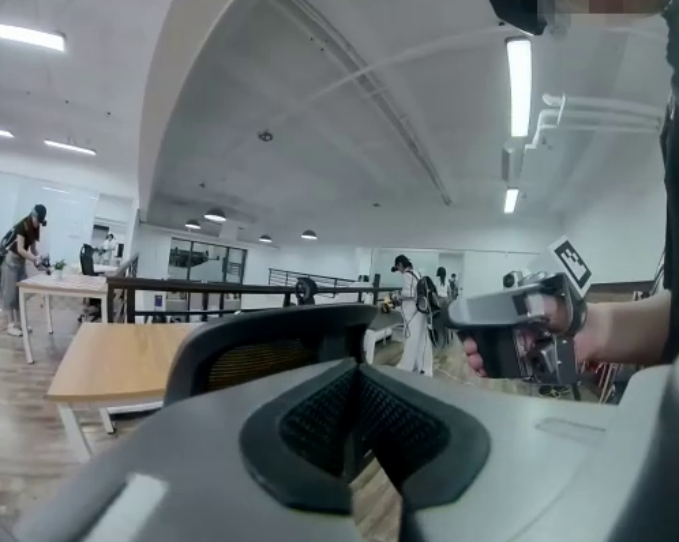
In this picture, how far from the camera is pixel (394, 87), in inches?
Approximately 74.8in.
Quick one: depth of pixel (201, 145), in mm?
About 3390mm from the camera.
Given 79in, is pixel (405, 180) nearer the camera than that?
No.
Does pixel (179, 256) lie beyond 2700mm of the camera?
Yes.
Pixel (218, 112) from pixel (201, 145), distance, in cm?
Straight line: 120.3cm.
